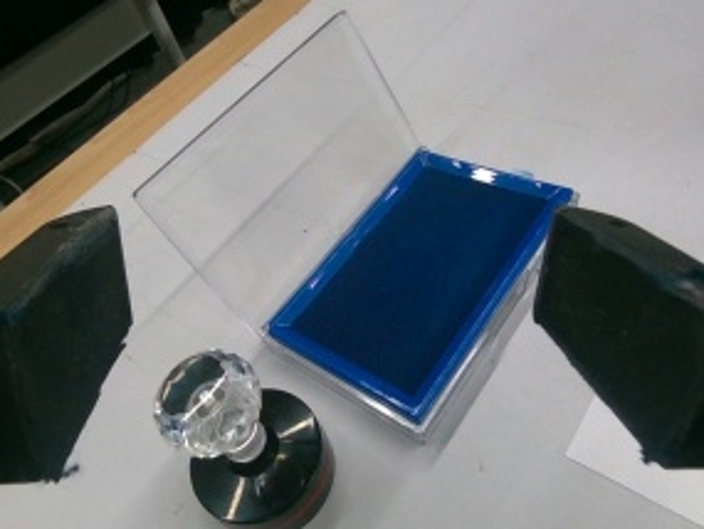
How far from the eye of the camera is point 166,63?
1742 millimetres

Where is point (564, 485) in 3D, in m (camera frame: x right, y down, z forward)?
(0.073, 0.077, 0.191)

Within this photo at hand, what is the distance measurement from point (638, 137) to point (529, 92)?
71mm

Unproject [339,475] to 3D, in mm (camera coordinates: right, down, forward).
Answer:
(-5, 83, 209)

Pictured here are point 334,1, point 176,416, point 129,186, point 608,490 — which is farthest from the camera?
point 334,1

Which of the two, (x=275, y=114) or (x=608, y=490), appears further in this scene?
(x=275, y=114)

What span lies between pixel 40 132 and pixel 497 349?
6.676ft

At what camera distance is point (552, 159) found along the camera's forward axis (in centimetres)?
29.5

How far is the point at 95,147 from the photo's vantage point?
1.494ft

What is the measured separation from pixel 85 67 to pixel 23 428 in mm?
1844

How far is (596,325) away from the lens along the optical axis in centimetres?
9.1

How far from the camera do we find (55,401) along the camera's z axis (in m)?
0.07

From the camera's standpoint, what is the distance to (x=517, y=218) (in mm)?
254

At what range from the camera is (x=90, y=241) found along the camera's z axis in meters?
0.08

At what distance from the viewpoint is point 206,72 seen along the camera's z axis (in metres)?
0.48

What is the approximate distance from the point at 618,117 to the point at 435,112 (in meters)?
0.10

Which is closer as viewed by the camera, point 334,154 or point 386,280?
point 386,280

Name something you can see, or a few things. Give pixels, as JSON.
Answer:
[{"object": "faceted clear crystal knob", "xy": [208, 404]}]
